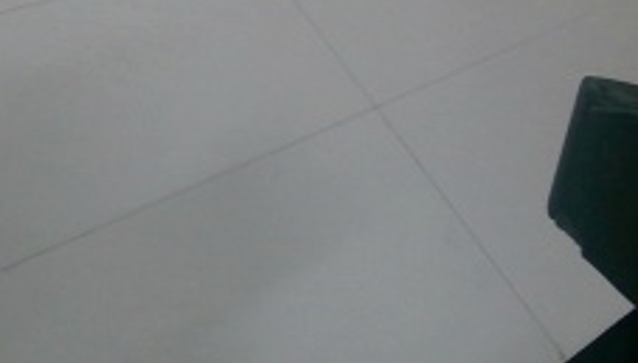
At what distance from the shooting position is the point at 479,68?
0.274m

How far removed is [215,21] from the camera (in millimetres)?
238

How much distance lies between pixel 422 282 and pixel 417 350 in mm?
23

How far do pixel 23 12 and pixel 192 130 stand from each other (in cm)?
7.8

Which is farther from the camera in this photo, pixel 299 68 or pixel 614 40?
pixel 614 40

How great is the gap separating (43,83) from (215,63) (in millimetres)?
64

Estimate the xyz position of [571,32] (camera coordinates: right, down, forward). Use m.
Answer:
(0.116, -0.070, 0.305)

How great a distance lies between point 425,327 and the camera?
20.8cm

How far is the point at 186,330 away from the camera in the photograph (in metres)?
0.179

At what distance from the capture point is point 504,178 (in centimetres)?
24.9

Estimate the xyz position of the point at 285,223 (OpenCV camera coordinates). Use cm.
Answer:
(-1.2, 1.4, 20.7)

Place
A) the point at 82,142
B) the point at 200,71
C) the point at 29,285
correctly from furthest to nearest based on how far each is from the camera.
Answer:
the point at 200,71 > the point at 82,142 > the point at 29,285

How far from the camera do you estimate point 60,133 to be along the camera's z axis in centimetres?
19.3

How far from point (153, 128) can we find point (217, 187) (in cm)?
3.1

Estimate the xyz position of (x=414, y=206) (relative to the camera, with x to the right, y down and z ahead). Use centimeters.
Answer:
(3.3, 0.9, 22.8)

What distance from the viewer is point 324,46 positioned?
0.251 metres

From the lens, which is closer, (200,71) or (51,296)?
(51,296)

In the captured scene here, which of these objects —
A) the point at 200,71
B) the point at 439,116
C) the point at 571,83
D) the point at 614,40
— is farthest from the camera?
the point at 614,40

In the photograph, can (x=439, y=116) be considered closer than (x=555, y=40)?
Yes

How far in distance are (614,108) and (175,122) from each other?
15.5cm

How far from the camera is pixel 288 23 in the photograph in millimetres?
250

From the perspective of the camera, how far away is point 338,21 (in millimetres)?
260

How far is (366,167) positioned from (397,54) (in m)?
0.060
